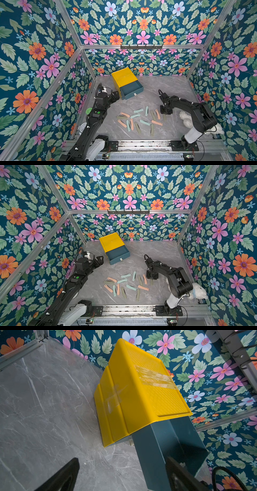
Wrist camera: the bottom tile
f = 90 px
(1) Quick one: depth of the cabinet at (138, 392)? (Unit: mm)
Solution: Roughly 168 mm from the viewpoint.
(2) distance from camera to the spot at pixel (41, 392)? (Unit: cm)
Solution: I'd say 28.3 cm.
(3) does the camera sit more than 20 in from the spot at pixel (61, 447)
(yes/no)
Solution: no
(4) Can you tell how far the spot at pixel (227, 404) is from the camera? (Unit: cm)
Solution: Around 58.4 cm.
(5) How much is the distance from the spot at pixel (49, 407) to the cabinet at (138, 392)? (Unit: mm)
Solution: Looks like 279 mm.
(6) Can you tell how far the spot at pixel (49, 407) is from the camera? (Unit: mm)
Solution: 276 mm.
